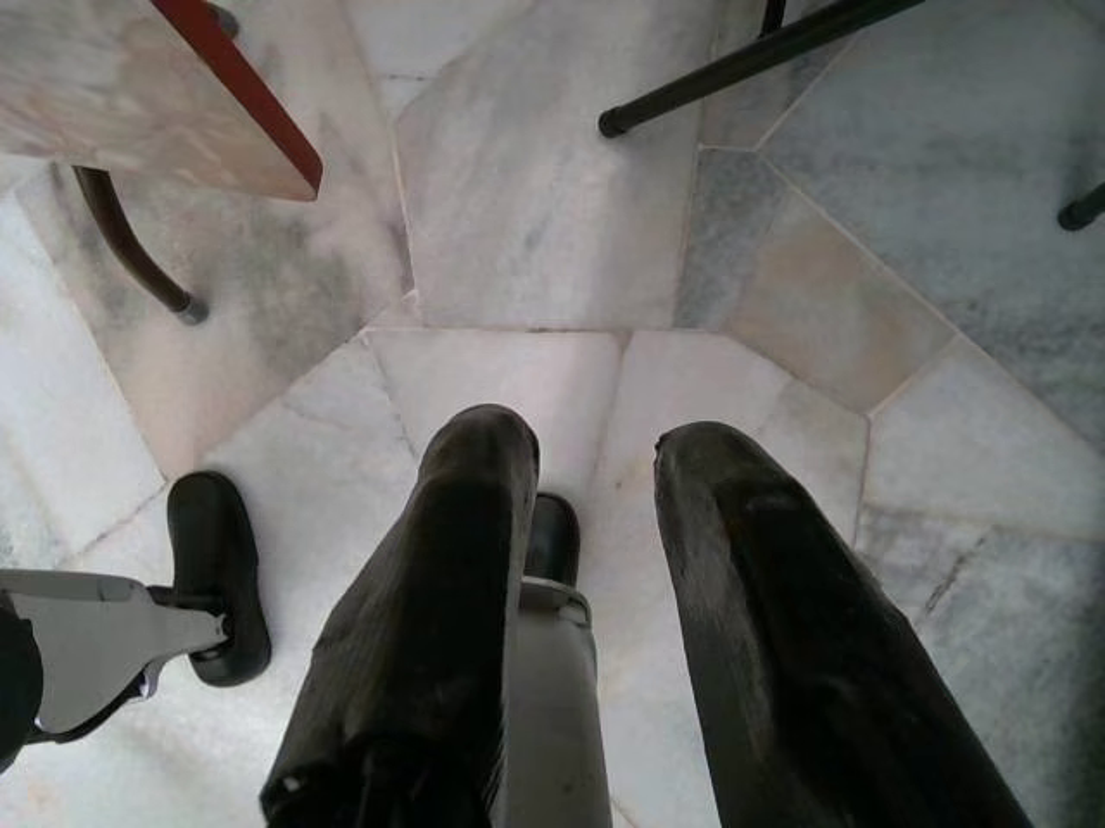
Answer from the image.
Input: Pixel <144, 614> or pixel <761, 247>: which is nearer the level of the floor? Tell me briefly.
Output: Pixel <761, 247> is lower.
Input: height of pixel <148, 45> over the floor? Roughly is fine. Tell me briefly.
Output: It's 42 cm up.
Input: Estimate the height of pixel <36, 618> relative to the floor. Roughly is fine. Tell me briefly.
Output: It's 28 cm up.
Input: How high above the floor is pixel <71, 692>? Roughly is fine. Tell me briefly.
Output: It's 26 cm up.
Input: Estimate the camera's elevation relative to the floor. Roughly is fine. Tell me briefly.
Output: The camera is at 65 cm.
